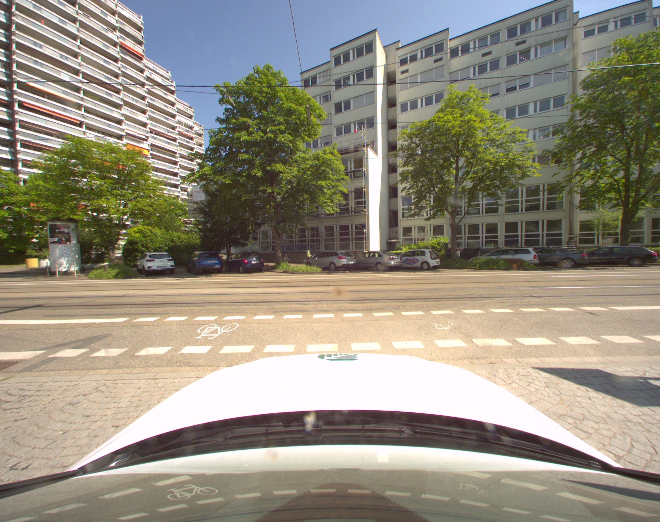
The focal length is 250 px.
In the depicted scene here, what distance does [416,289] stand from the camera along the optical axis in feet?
29.3

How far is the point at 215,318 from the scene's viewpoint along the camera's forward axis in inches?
232

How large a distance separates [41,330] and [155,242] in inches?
885

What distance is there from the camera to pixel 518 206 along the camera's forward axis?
30330 millimetres

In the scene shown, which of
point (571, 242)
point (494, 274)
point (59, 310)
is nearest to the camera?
point (59, 310)

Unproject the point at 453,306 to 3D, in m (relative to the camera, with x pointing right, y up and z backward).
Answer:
(3.09, -1.20, -6.43)

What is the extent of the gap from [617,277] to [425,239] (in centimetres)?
1919

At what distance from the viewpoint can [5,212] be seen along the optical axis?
95.1 ft

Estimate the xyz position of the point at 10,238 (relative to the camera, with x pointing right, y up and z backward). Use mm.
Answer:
(-38851, 2456, -29556)

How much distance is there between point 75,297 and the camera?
8.91m

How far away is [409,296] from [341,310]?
8.70 feet

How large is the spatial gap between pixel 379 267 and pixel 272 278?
7.50 metres

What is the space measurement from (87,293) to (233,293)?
20.0 ft

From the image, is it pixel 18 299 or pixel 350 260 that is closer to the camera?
pixel 18 299

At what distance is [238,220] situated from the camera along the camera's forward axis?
19.7 metres

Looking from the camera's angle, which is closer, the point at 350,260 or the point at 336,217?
the point at 350,260

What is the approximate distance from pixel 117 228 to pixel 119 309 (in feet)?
55.2

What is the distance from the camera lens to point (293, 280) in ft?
41.1

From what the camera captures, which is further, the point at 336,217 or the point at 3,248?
the point at 3,248

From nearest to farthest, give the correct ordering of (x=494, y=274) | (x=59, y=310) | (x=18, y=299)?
(x=59, y=310) → (x=18, y=299) → (x=494, y=274)

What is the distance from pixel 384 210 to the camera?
30413mm

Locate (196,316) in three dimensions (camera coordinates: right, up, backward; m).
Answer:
(-3.40, -1.37, -6.07)

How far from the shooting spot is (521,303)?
21.3 feet
